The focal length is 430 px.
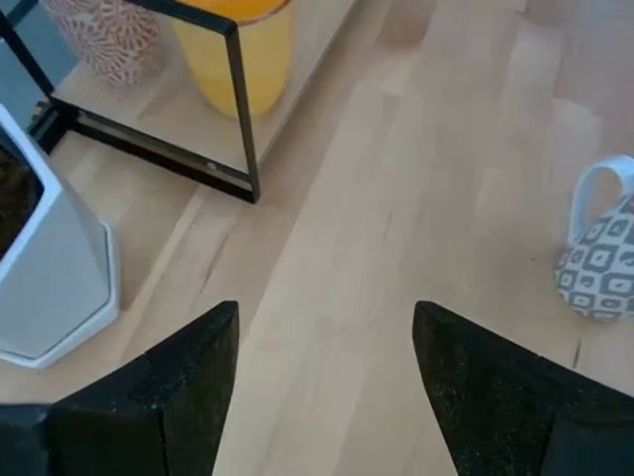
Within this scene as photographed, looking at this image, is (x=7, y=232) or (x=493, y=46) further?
(x=493, y=46)

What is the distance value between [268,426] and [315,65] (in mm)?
305

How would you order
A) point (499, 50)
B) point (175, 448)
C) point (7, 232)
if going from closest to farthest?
point (175, 448), point (7, 232), point (499, 50)

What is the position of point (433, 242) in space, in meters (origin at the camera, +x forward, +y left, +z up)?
(0.370, -0.098, -0.004)

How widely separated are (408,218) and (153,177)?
0.759ft

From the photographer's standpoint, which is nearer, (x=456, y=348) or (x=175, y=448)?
(x=175, y=448)

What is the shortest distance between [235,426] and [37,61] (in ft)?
1.175

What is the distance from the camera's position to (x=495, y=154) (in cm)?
41.4

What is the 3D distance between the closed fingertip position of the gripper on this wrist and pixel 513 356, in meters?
0.046

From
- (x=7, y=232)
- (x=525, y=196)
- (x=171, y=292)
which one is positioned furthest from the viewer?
(x=525, y=196)

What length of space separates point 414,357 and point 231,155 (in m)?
0.211

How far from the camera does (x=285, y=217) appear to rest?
14.64 inches

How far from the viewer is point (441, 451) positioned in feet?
0.987

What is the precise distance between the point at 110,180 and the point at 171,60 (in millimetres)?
123

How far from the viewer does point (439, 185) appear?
0.395 metres

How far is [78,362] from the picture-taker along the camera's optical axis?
0.308 meters

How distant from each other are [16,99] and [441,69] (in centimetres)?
159.0

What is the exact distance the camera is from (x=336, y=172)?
1.294 ft

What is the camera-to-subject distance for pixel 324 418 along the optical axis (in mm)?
304

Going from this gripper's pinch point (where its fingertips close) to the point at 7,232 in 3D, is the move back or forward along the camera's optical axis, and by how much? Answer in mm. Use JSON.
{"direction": "forward", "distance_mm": 106}

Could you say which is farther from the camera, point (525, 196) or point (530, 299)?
point (525, 196)

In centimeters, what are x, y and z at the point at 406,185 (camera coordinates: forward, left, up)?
(39.3, -7.9, 4.7)

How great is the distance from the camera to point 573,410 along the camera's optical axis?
5.9 cm

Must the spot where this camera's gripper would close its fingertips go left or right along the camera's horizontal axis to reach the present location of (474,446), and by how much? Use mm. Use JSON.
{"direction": "right", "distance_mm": 27}

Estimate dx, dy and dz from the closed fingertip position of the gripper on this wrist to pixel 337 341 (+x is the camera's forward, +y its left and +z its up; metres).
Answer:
(0.219, -0.013, -0.059)

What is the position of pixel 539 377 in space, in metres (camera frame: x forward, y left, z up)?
(0.069, -0.034, -0.022)

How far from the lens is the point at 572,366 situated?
0.332m
